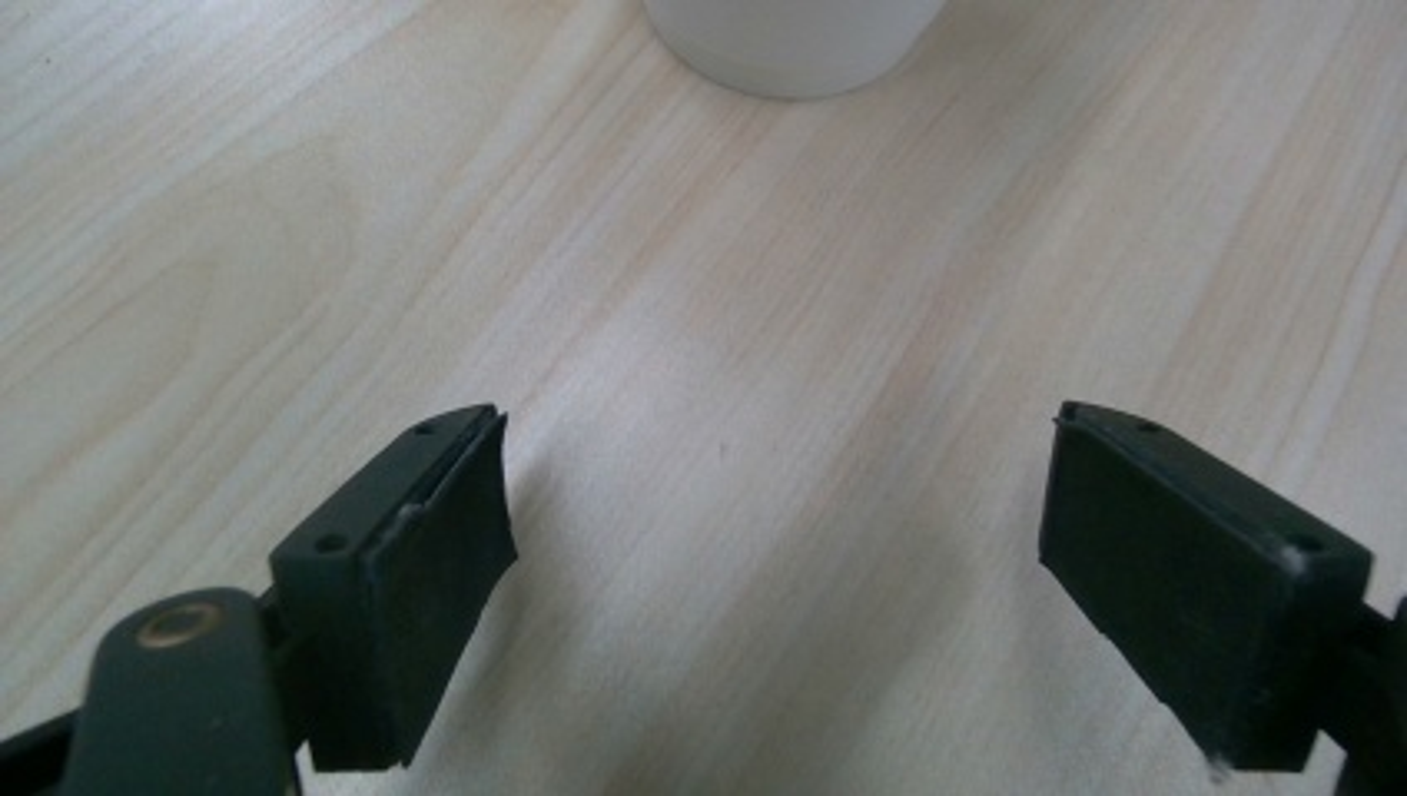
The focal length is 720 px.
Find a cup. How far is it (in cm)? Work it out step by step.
Location: (794, 41)
Edge pixels: (668, 49), (910, 49)
Size in pixels = 910 − 668 = 242 px
Real size ≈ 4.8 cm
Distance = focal length × real size / size in pixels = 720 × 4.8 / 242 = 14.3 cm
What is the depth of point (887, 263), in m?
0.134
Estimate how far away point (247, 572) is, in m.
0.111
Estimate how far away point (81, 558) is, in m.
0.110
